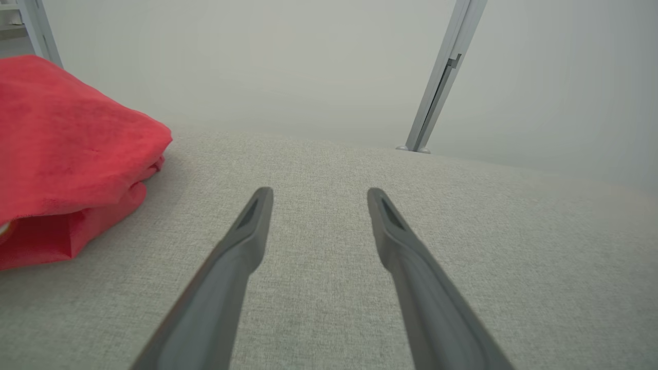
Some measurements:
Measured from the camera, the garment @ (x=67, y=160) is 5.9 inches away.
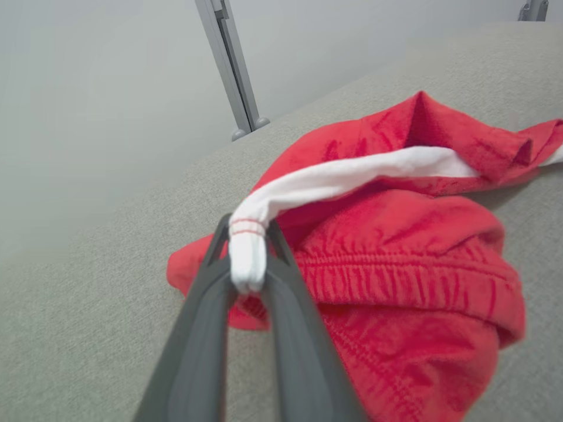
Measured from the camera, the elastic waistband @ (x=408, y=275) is 3.8 inches away.
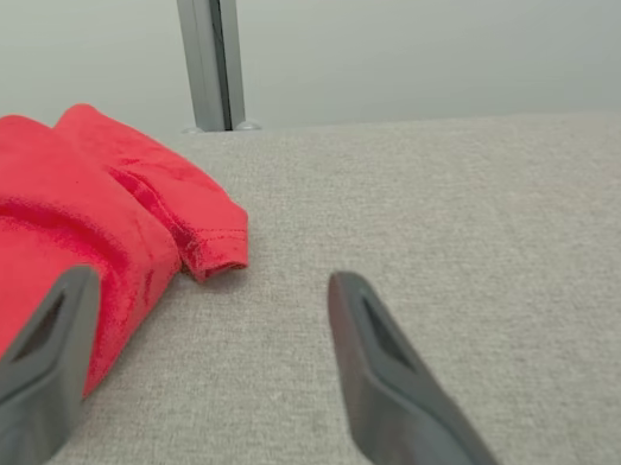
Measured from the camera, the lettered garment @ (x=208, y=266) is 9.5 inches away.
